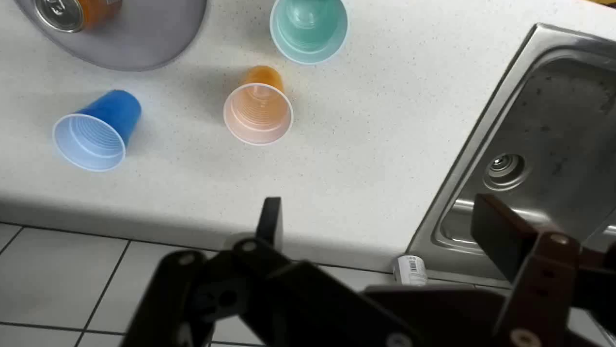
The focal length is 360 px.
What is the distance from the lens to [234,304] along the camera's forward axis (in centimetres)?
11.7

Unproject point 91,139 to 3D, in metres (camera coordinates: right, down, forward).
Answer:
(-0.314, -0.050, 0.518)

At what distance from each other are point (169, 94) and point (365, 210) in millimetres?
426

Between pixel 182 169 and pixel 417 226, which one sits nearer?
pixel 182 169

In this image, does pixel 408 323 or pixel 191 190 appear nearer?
pixel 408 323

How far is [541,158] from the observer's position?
840 mm

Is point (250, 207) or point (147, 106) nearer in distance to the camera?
point (147, 106)

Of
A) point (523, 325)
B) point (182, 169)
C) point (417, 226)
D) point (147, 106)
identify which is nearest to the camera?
point (523, 325)

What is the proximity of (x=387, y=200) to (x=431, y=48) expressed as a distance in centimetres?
30.0

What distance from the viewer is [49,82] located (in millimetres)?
560

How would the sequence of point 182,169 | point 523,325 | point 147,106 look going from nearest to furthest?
point 523,325, point 147,106, point 182,169

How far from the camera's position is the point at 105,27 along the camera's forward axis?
511mm

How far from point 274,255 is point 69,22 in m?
0.448

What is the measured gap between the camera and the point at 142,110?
0.590 metres

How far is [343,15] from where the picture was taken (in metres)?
0.443

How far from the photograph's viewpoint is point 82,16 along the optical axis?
0.407 m

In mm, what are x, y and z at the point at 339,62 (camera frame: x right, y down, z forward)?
(48, -172, 550)

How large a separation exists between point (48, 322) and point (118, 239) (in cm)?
19.4

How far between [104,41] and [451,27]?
50.9 centimetres

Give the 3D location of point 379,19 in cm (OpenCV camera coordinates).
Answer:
(10.4, -22.4, 51.6)

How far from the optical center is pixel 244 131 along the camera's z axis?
0.507m

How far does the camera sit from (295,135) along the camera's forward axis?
623mm

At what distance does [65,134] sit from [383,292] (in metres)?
0.537
